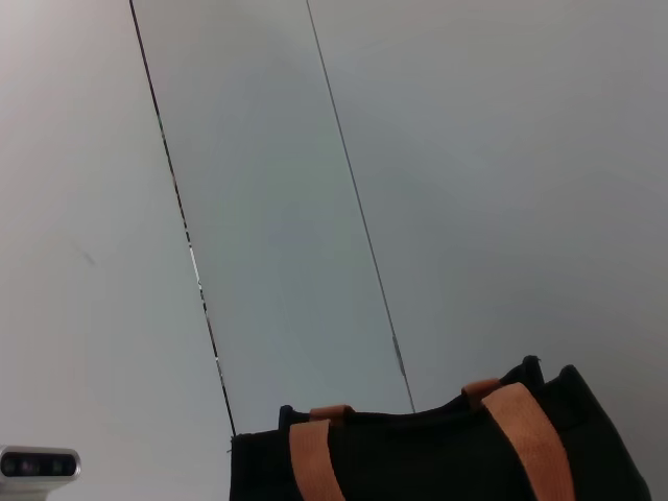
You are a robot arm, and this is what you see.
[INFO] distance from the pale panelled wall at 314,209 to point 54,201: 394 mm
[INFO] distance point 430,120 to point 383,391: 326 mm
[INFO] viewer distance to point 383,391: 767 mm
